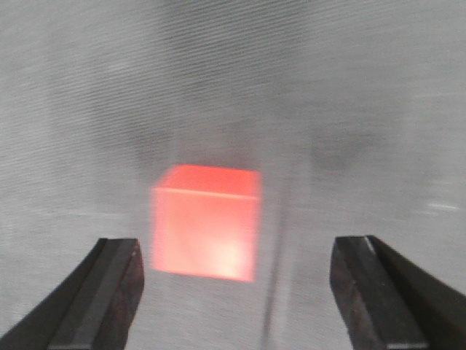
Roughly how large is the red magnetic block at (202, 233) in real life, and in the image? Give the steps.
Real size ≈ 4.6 cm
Opposite edges: (198, 275), (209, 166)
Apparent size = sqrt((209 - 198)^2 + (275 - 166)^2) = 110 px
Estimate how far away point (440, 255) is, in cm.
16.5
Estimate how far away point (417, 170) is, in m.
0.156
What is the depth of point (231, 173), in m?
0.154
